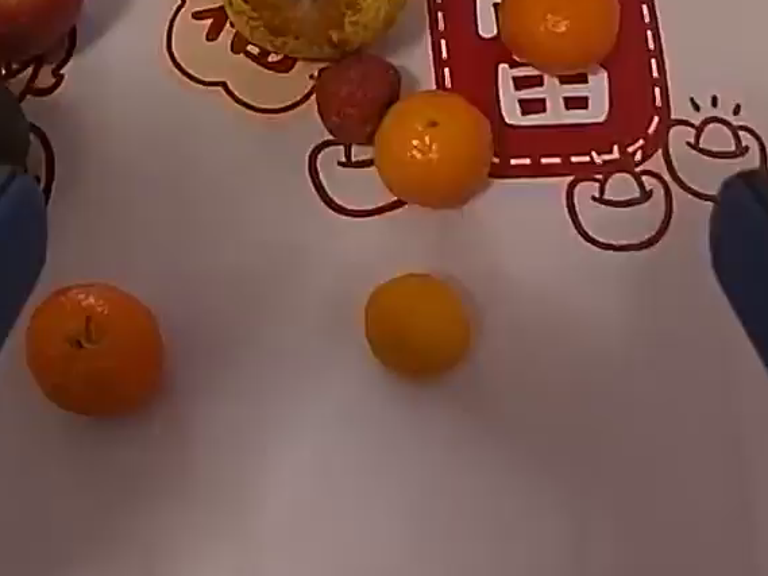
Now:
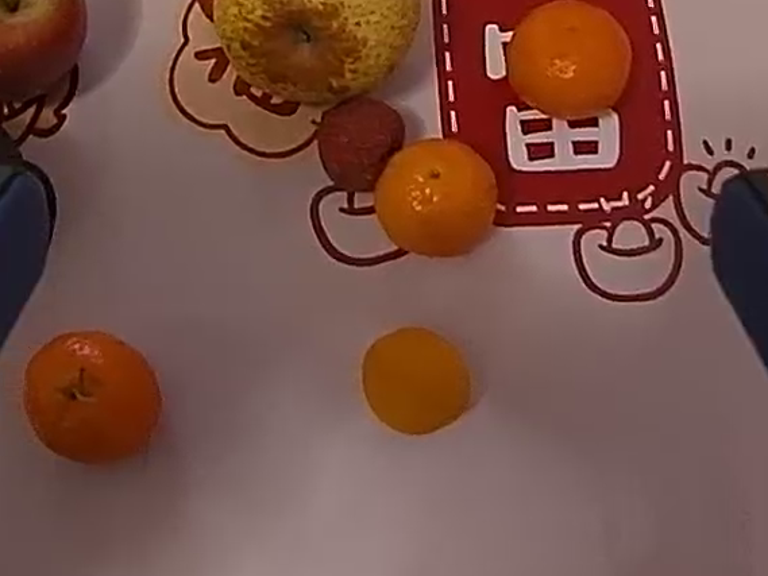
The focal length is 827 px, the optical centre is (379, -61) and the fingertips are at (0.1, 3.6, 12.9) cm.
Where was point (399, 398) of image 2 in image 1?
[401, 344]
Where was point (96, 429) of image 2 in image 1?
[102, 380]
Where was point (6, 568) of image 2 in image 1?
[11, 529]
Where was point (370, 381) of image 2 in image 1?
[372, 327]
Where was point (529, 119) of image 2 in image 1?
[521, 75]
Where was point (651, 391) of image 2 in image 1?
[646, 341]
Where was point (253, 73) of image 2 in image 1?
[253, 27]
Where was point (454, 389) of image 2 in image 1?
[454, 335]
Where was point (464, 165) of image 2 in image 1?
[462, 116]
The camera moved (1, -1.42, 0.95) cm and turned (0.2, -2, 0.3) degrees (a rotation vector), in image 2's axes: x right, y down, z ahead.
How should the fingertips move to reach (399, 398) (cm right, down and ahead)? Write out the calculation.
Match in image 1: (401, 344)
Lens distortion: too large to triangulate
Estimated depth ≈ 21.9 cm
Right of the camera ≈ 0.6 cm
Down from the camera ≈ 13.7 cm
From the fingertips = (right, down, depth) − fingertips = (0.6, 13.7, 21.9) − (0.1, 3.6, 12.9) = (0.5, 10.1, 9.0) cm
Between the fingers? no
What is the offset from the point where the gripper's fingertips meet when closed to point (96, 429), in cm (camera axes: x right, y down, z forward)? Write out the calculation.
Match in image 1: (102, 380)
Lens distortion: too large to triangulate
Estimated depth ≈ 20.7 cm
Right of the camera ≈ -8.5 cm
Down from the camera ≈ 14.8 cm
From the fingertips = (right, down, depth) − fingertips = (-8.5, 14.8, 20.7) − (0.1, 3.6, 12.9) = (-8.6, 11.2, 7.8) cm
Between the fingers? no
